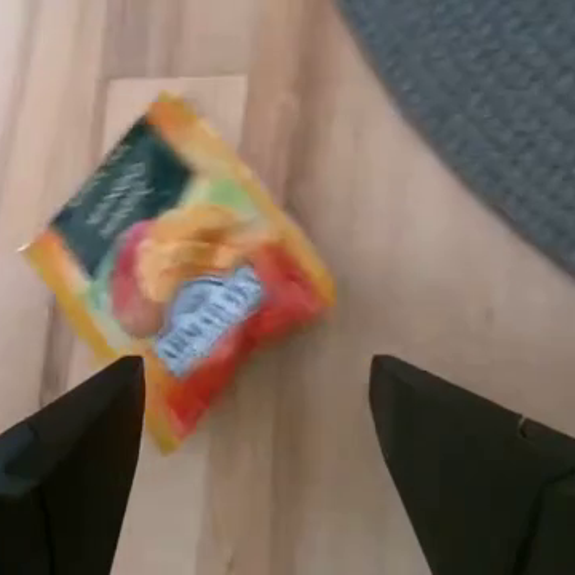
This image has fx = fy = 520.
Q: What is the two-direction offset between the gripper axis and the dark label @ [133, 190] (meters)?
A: Move the gripper 0.031 meters left and 0.034 meters up.
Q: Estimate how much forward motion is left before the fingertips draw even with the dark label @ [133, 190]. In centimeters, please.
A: 4.1 centimeters.
